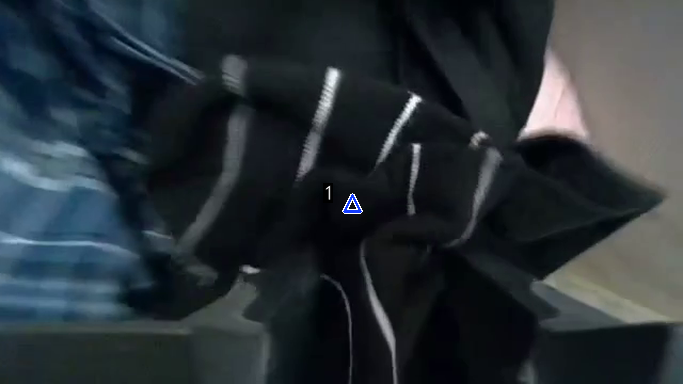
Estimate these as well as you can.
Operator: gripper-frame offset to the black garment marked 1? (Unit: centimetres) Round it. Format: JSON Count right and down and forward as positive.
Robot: {"right_cm": -1, "down_cm": -2, "forward_cm": -1}
